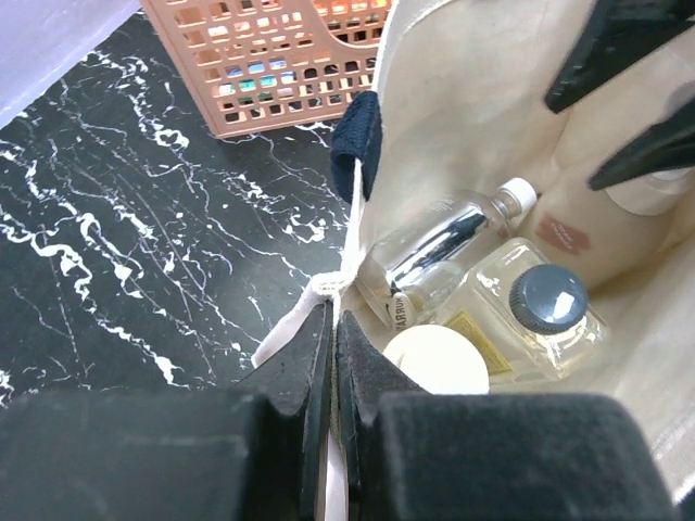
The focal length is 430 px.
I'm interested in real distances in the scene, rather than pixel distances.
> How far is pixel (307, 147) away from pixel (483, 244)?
About 22.0 cm.
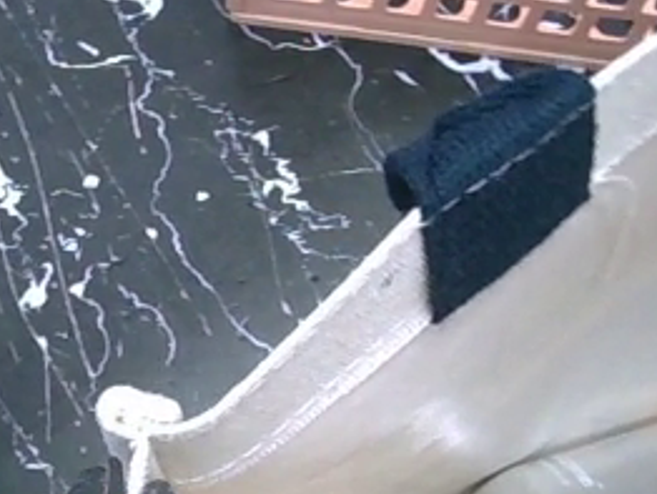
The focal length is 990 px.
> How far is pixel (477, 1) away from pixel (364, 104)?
About 6.0 cm.
